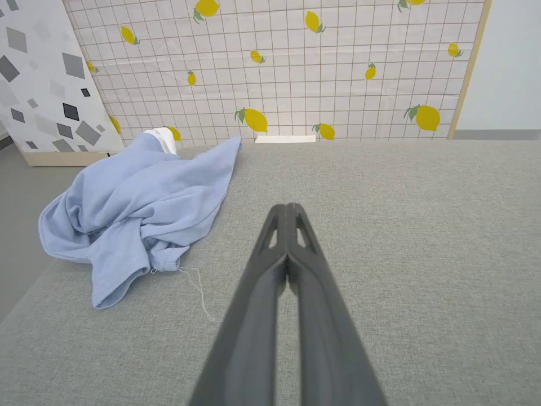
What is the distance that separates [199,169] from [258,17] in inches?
26.30

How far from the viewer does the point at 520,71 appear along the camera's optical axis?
89.9 centimetres

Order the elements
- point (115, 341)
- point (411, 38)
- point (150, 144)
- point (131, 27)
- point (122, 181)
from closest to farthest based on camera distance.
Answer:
point (115, 341)
point (122, 181)
point (150, 144)
point (411, 38)
point (131, 27)

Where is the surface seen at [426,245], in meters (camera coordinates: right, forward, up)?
(0.156, 0.271, -0.042)

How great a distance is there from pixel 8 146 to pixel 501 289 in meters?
2.202

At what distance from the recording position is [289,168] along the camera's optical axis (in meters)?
0.409

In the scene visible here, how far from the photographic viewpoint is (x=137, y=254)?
0.857 feet

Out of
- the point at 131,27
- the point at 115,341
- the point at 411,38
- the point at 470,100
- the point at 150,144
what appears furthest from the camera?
the point at 470,100

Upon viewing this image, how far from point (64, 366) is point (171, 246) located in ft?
0.433

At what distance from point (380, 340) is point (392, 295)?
42 mm

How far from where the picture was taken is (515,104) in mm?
968

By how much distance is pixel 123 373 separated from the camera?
22.0 centimetres

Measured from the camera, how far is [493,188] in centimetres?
33.0

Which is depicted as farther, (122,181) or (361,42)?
(361,42)

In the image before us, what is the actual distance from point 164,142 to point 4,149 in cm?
174.5

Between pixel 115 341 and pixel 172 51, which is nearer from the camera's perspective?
pixel 115 341

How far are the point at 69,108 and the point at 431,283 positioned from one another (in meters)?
1.307

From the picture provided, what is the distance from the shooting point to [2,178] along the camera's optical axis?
4.134 ft

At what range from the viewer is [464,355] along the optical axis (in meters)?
0.199

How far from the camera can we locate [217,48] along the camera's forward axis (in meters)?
0.844

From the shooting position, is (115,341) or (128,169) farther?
(128,169)

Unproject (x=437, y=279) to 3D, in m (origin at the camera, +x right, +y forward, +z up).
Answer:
(0.150, 0.243, -0.069)

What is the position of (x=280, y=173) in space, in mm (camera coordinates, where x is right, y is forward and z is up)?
(14, 401, 44)
